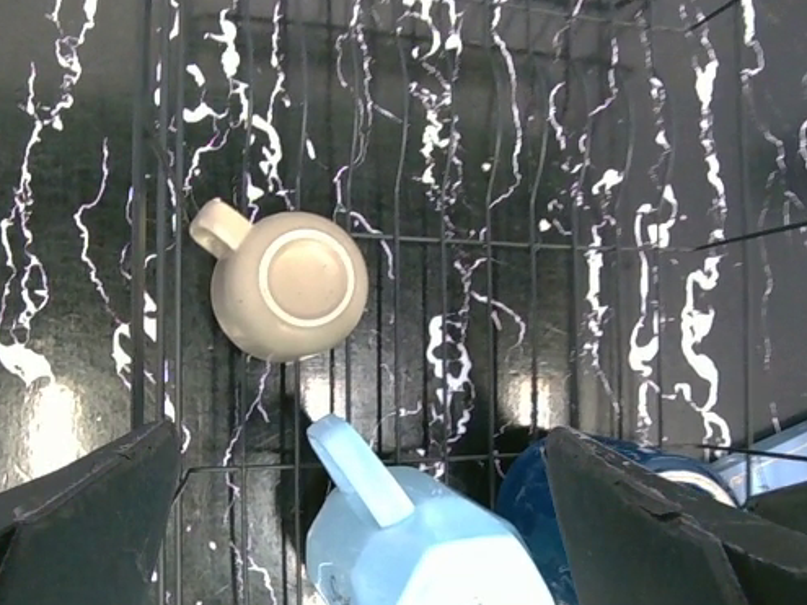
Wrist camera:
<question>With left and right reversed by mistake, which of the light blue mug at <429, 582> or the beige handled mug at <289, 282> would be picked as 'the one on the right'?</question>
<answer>The beige handled mug</answer>
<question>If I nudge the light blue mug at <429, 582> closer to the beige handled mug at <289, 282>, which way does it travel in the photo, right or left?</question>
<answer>Left</answer>
